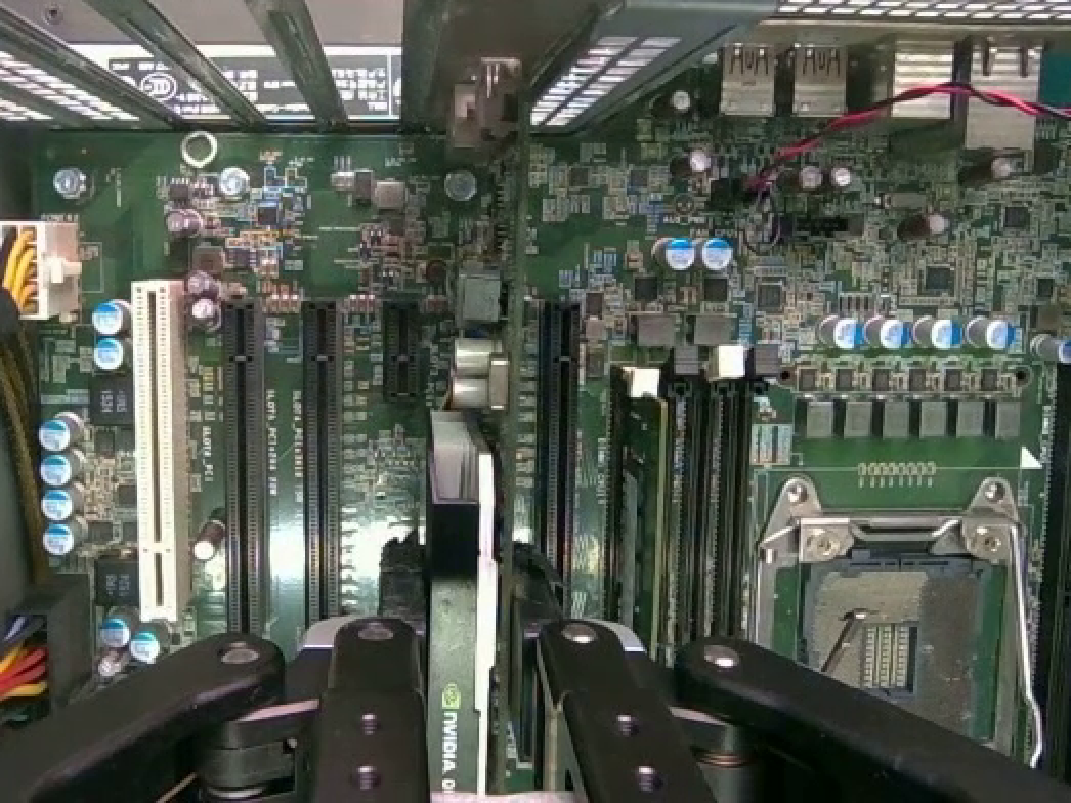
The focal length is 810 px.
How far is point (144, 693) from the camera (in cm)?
8.9
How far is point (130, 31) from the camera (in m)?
0.117
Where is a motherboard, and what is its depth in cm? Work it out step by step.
Pixel: (760, 404)
Edges: (45, 461), (1055, 404)
Size in the image = √((1055 - 45)² + (461 - 404)²) = 1012 px
True size ≈ 27.1 cm
Depth = focal length · true size / size in the image = 810 · 27.1 / 1012 = 21.7 cm
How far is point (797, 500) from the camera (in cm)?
21.8
